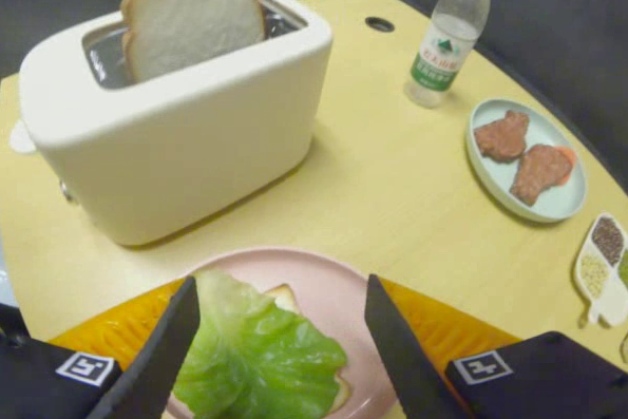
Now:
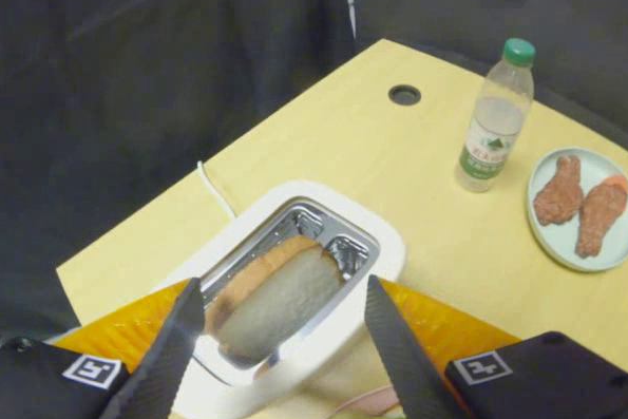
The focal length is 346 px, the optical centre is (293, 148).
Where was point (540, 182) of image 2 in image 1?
[485, 118]
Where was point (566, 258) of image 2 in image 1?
[499, 193]
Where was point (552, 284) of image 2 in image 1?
[483, 214]
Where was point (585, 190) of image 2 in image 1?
[529, 143]
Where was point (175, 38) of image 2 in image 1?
out of view
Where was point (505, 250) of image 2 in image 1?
[433, 161]
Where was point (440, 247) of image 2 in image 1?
[368, 138]
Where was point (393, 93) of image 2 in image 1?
[370, 21]
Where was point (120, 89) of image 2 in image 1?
out of view
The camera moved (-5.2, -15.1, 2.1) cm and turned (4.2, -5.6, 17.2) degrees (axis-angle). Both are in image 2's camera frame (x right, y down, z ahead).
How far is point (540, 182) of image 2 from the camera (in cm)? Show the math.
Same point in image 1: (485, 118)
Lens distortion: too large to triangulate
Depth by eye ≈ 37.6 cm
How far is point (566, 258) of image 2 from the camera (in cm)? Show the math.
Same point in image 1: (499, 193)
Lens distortion: too large to triangulate
Depth by eye ≈ 29.5 cm
